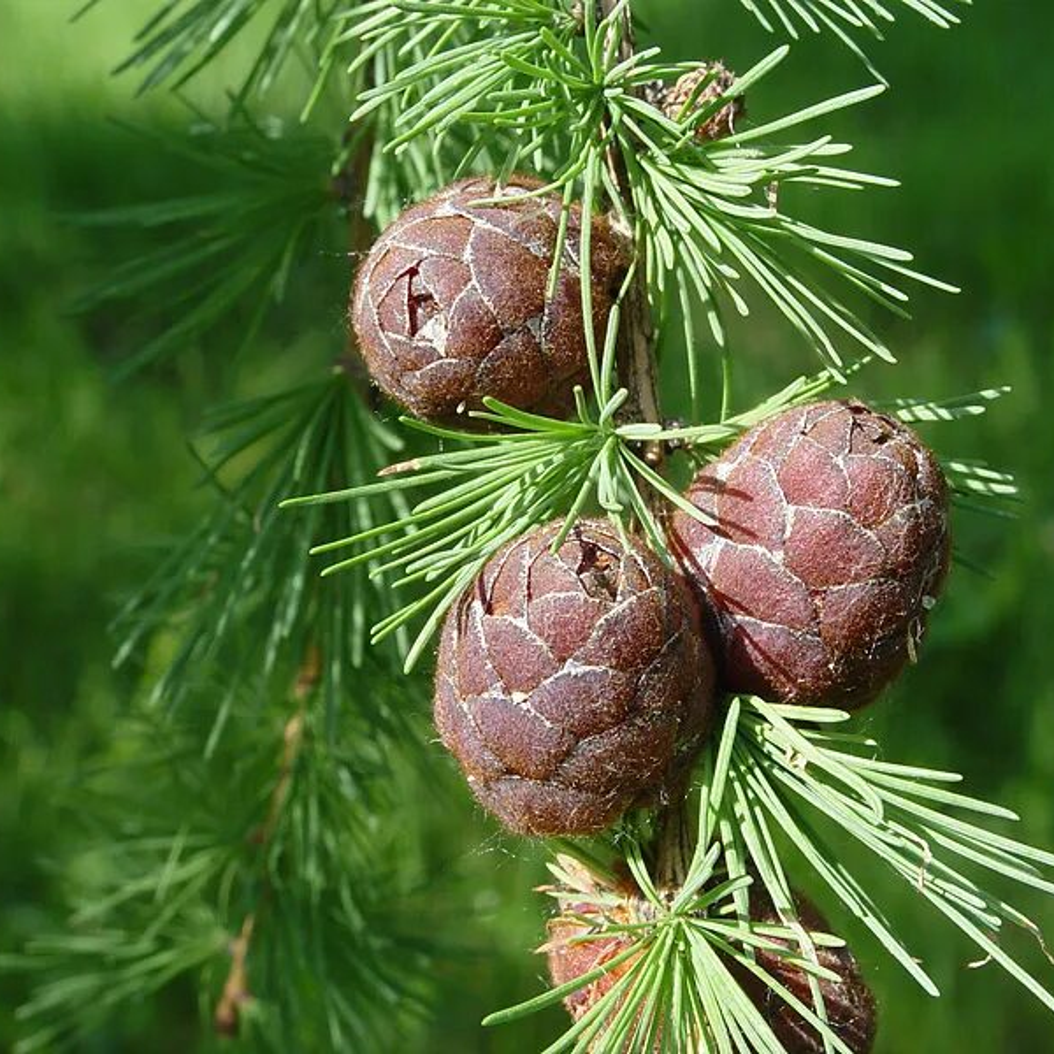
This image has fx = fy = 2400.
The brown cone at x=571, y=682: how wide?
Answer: 2.2 centimetres
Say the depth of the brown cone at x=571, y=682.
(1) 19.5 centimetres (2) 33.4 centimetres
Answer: 1
